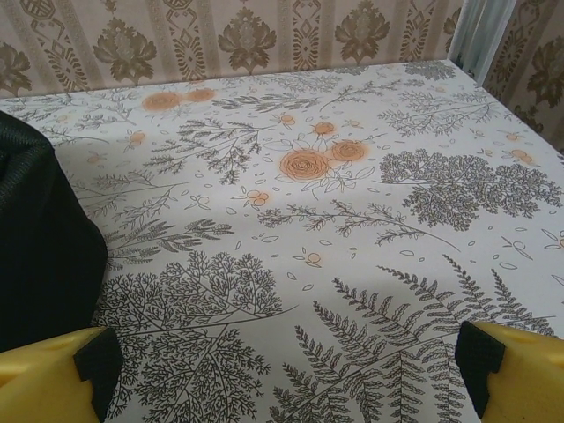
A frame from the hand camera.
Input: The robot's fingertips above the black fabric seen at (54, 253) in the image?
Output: No.
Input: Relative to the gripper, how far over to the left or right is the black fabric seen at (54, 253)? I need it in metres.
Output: Should be 0.110 m to the left.
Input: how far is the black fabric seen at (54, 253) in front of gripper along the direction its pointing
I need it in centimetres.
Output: Approximately 6.9 cm.
